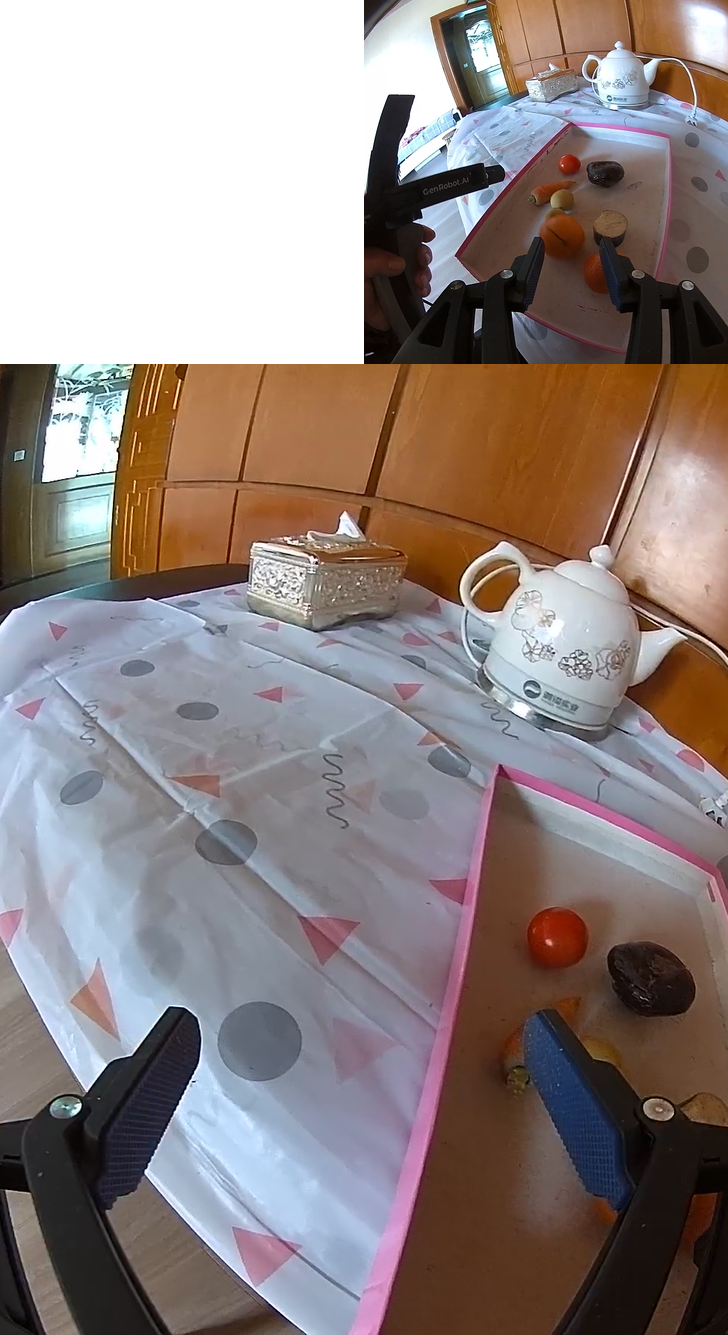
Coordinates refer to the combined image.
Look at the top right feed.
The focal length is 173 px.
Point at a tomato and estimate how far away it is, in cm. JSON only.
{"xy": [569, 164], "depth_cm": 23.4}
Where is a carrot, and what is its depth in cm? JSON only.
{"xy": [551, 191], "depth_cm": 21.2}
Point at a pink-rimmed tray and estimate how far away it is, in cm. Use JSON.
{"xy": [668, 179], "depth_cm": 18.8}
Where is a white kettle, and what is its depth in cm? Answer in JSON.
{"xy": [621, 81], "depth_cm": 34.6}
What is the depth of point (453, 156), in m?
0.412
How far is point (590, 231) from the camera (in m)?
0.182
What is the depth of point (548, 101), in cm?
54.5
